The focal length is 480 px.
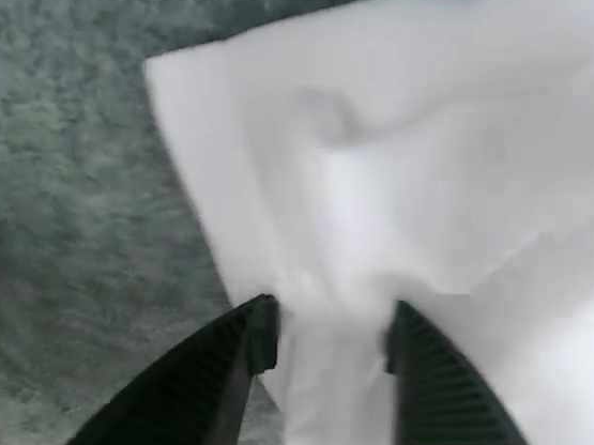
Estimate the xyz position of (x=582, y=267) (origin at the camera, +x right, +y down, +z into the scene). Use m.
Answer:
(0.063, 0.010, 0.105)

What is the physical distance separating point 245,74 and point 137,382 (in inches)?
2.44

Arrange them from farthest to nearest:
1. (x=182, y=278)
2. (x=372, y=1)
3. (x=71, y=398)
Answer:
(x=71, y=398) → (x=182, y=278) → (x=372, y=1)

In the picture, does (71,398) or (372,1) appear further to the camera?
(71,398)

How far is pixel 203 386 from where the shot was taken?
0.094m

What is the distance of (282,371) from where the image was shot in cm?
12.7

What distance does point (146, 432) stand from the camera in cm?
8.3

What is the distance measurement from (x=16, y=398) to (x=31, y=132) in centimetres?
8.4

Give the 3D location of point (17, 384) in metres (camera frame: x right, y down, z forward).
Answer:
(-0.078, 0.045, 0.137)

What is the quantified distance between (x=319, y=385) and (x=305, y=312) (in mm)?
24

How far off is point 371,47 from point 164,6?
0.121ft

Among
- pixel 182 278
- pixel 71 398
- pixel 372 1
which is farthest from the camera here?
pixel 71 398

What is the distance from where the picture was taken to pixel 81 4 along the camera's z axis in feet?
0.284

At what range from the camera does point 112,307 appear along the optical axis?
0.121 metres

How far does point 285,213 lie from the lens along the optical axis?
0.104 metres

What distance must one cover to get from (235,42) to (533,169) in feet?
0.204

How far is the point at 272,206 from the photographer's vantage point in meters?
0.104

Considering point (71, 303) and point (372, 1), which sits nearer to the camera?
point (372, 1)

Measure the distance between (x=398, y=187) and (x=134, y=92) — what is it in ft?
0.181

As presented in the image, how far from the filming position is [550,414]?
0.401 ft

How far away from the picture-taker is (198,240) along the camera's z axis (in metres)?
0.109

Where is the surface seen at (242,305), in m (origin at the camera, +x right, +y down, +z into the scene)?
(-0.013, 0.020, 0.116)
